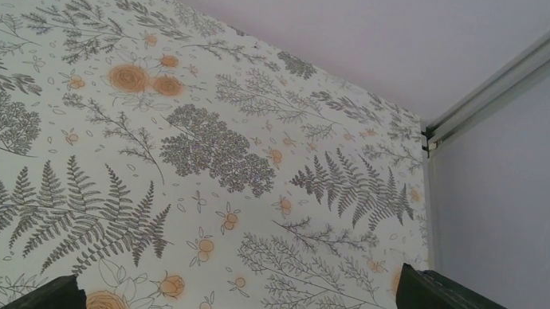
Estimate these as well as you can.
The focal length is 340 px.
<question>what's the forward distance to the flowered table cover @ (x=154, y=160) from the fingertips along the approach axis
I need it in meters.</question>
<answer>Approximately 0.224m.</answer>
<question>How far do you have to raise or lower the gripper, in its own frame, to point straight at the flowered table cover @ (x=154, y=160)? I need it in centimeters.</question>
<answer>Move 5.8cm down.</answer>
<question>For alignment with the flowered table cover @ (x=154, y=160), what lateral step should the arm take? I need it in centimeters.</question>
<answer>From here, 9.1cm to the left.</answer>
